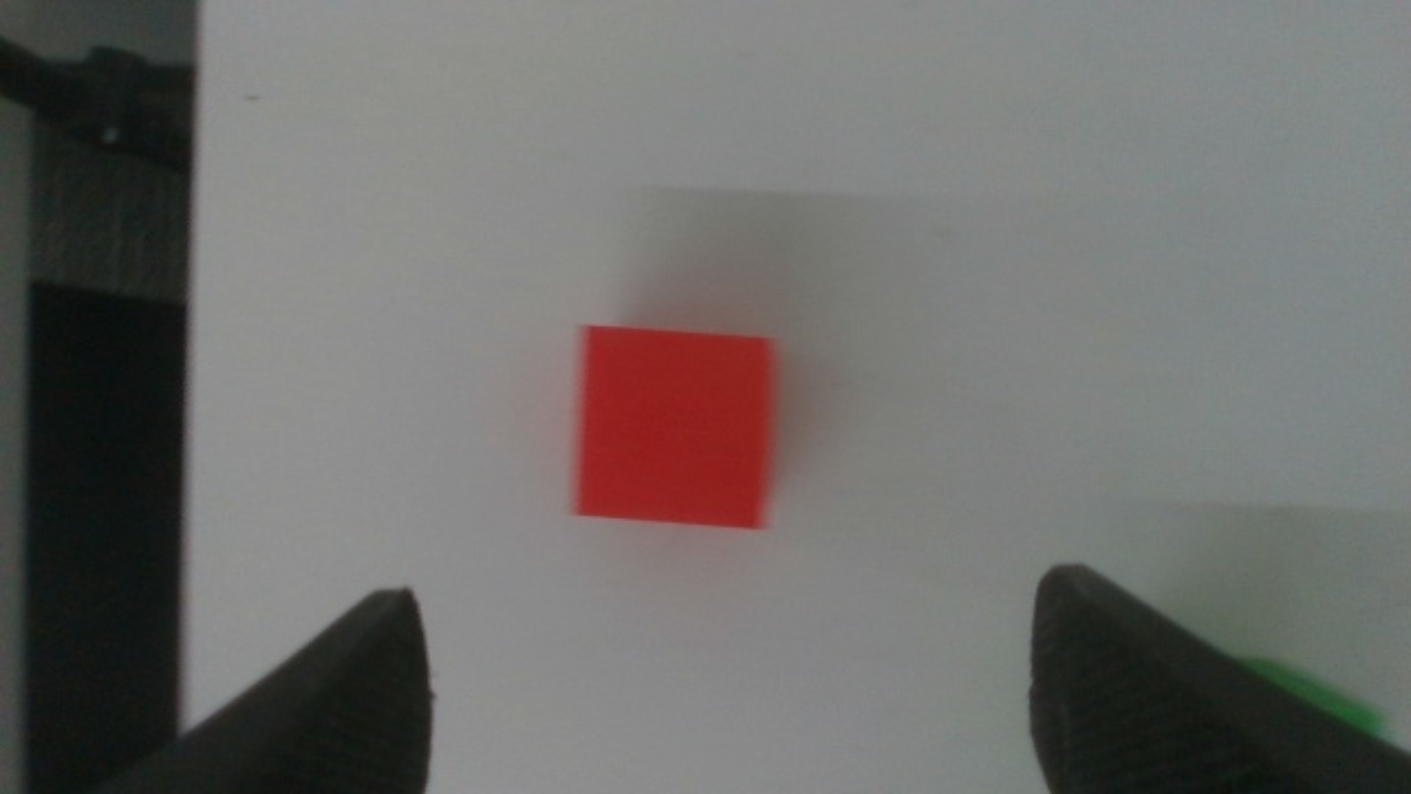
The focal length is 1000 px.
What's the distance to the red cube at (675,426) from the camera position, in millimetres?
255 millimetres

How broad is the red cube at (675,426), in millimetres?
50 millimetres

